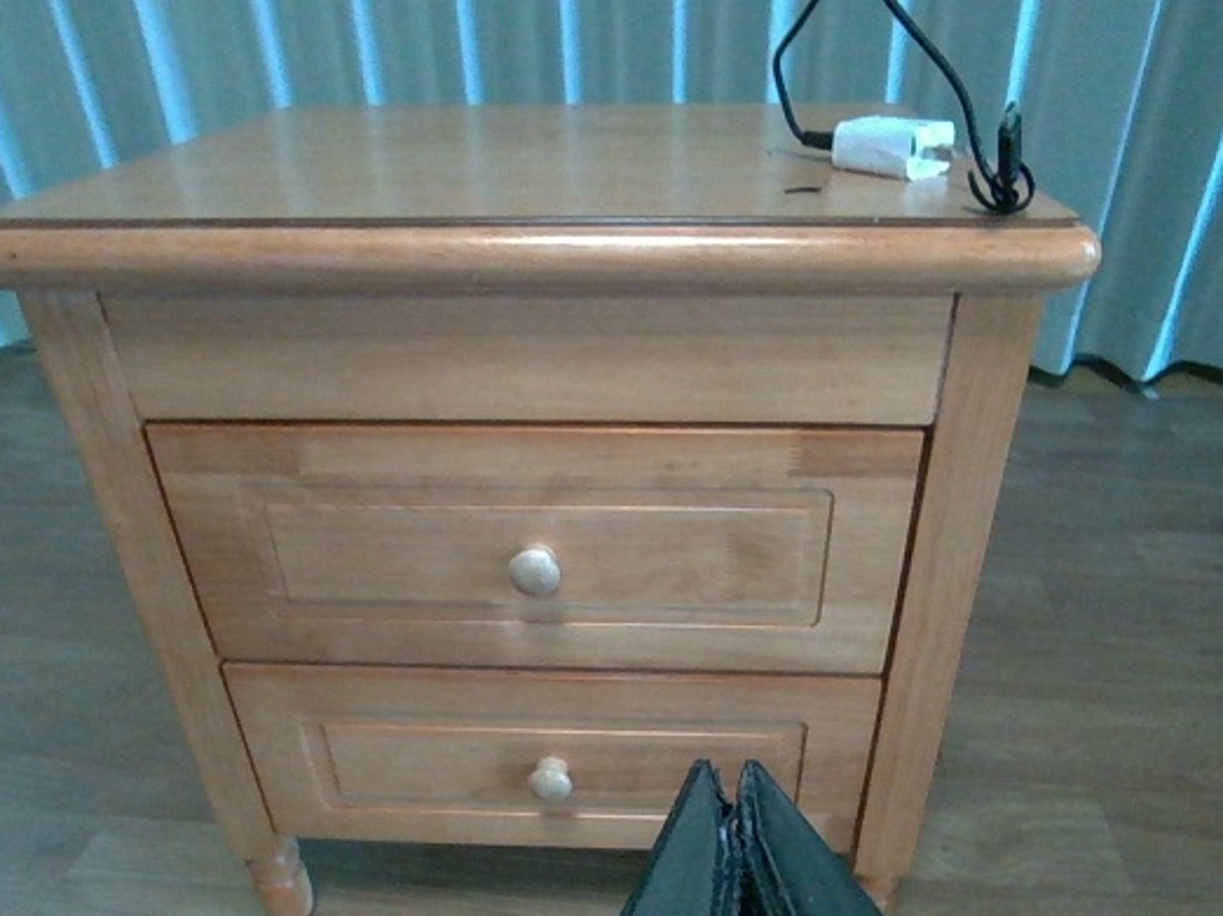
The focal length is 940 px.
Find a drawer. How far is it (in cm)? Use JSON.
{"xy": [340, 544], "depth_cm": 47.8}
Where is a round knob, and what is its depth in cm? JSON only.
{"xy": [535, 568], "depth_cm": 46.5}
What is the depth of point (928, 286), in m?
0.38
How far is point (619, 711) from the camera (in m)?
0.53
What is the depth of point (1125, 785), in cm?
78.1
